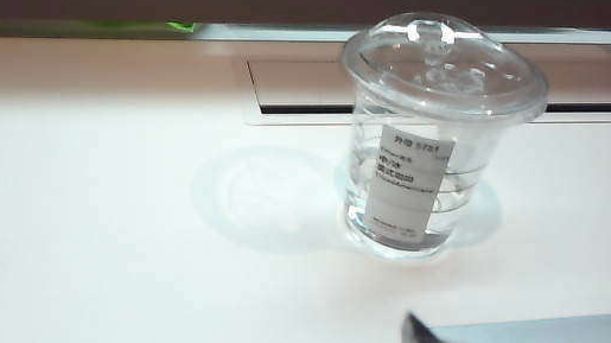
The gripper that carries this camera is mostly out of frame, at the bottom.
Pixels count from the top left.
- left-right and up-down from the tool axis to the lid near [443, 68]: Right: 101 mm; down: 21 mm
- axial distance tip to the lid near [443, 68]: 168 mm
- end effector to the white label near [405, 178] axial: 148 mm
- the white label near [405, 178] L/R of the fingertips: Right
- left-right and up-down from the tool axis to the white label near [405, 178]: Right: 86 mm; down: 70 mm
